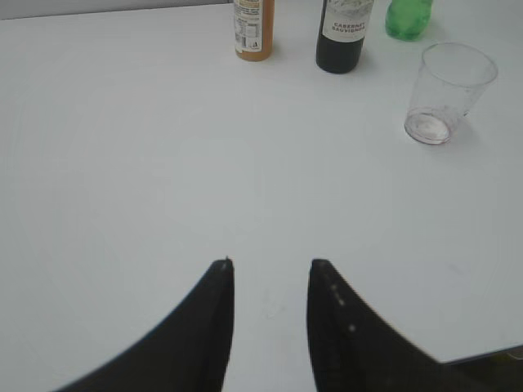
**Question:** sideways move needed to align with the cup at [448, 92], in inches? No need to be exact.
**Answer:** Probably 7 in to the right.

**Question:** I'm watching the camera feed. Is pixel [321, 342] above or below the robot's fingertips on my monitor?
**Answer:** In the photo, pixel [321, 342] is below the robot's fingertips.

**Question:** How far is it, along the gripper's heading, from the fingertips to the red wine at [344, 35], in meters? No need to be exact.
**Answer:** About 0.40 m.

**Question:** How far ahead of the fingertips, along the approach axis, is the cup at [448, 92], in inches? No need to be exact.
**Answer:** The cup at [448, 92]: 12 in.

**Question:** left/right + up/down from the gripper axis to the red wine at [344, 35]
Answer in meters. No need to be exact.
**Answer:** It's 0.09 m to the right and 0.07 m up.

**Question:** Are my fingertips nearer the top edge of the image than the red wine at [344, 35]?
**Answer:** No.

